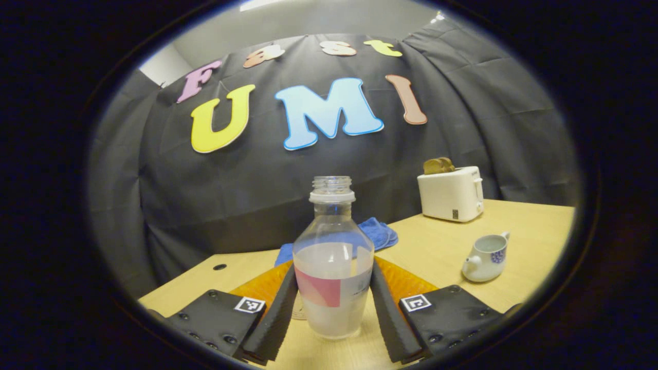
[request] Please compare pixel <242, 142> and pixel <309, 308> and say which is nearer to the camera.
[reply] Pixel <309, 308>.
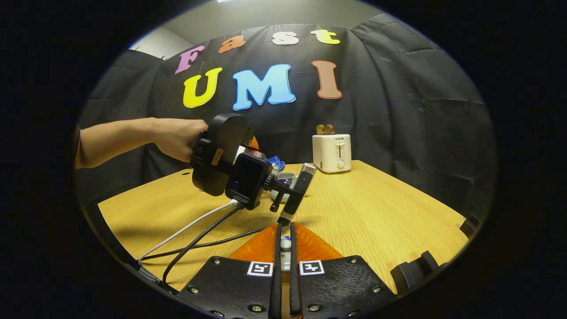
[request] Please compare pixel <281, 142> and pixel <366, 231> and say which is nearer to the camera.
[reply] Pixel <366, 231>.
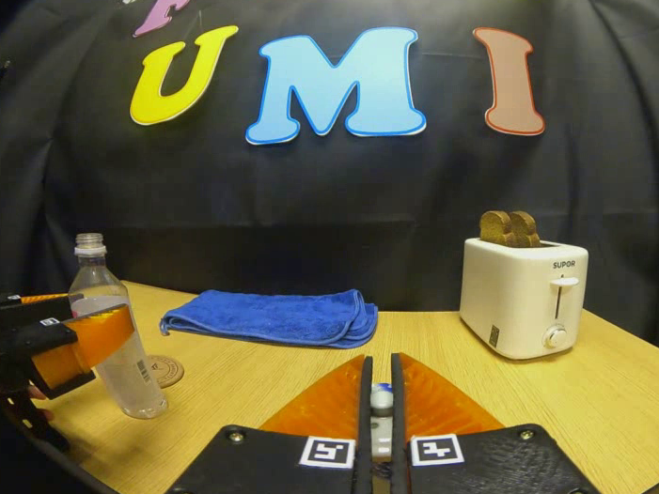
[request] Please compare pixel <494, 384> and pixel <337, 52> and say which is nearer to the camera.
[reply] Pixel <494, 384>.
